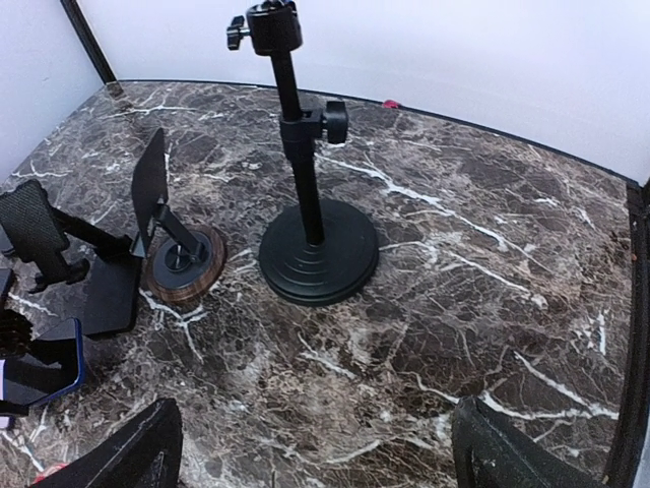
Question: Is 100 millimetres of forward travel enough to carry the fingertips beyond the point where they line up with the black folding phone stand at pixel (186, 266)?
Answer: No.

Question: Relative to the black folding phone stand at pixel (186, 266), is the gripper on the right?
Answer: Yes.

Question: Must the wooden disc go left or right to be in the horizontal centre of the picture?
Answer: Right.

